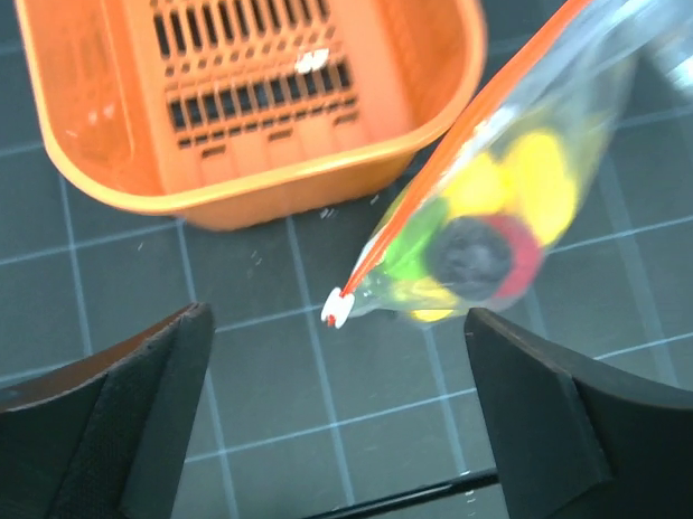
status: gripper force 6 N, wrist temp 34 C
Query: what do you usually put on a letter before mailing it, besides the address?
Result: A postage stamp.
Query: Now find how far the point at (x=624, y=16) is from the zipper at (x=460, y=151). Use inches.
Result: around 15.4in
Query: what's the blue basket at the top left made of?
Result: It's orange, not blue; looks like plastic.
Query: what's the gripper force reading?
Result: The gripper force is 6 N.
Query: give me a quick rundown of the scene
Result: A dark surface with a light grid holds an orange plastic basket and a clear zip bag of yellow, green, red and dark grey items. Two dark gripper fingers come in from the bottom corners, and a thin black rod or cable runs along the bottom.
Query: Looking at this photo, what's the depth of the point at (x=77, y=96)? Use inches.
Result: around 11.9in
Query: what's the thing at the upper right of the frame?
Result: A clear zip bag with colourful items inside.
